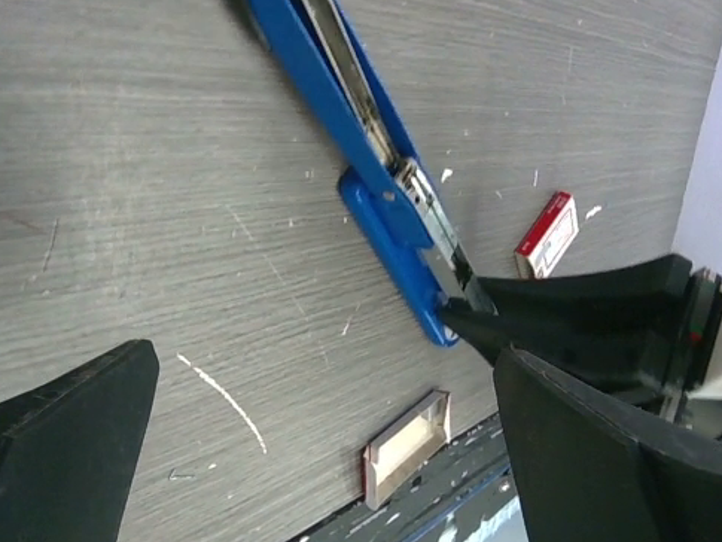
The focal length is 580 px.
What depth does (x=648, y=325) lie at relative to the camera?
0.276 metres

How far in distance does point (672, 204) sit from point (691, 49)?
0.171 meters

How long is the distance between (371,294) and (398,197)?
64mm

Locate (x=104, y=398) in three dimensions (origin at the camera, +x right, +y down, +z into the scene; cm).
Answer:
(-5.1, 2.5, 11.2)

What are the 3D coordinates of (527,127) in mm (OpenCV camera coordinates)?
(109, -94, 391)

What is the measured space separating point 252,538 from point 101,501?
7.75 inches

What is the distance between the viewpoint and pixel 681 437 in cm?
8.9

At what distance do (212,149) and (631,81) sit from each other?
42.0cm

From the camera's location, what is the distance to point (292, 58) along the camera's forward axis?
0.724 ft

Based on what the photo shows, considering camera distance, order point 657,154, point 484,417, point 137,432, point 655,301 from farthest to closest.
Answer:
point 657,154 > point 484,417 > point 655,301 > point 137,432

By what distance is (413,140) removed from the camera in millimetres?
306

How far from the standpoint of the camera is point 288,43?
21.5 centimetres

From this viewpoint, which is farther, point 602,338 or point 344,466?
point 344,466

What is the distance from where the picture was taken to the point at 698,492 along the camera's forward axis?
6.8 cm

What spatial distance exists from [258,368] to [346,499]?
0.126 metres

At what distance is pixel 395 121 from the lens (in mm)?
251

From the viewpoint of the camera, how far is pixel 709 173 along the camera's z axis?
72.7cm

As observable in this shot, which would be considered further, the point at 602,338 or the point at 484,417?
the point at 484,417

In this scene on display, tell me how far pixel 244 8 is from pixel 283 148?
55 millimetres

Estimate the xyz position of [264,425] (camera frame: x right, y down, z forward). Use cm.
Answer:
(-4.6, 7.3, 27.3)

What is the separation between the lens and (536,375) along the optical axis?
12.1 centimetres

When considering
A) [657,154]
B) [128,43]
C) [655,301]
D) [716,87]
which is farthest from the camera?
[716,87]

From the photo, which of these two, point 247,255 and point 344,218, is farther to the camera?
point 344,218
